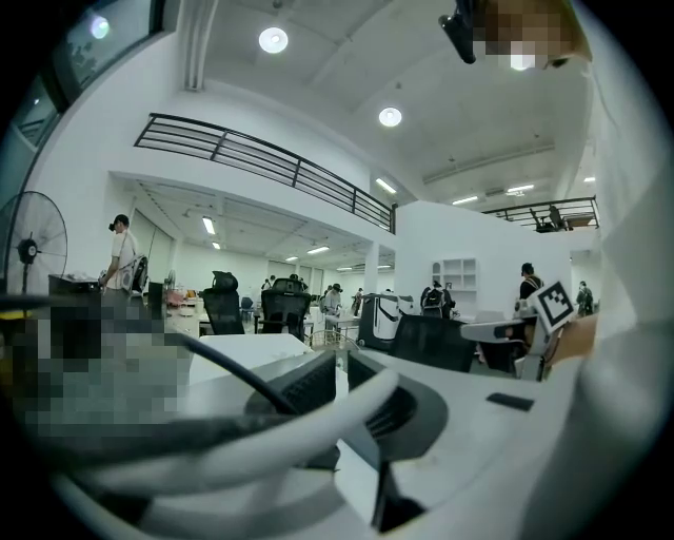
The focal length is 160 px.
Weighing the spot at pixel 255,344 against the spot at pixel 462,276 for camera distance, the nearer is the spot at pixel 255,344.
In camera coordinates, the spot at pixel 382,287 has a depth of 20.2 feet.
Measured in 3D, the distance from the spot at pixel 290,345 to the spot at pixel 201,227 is 16.3 feet.
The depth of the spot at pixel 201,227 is 12.2 feet.
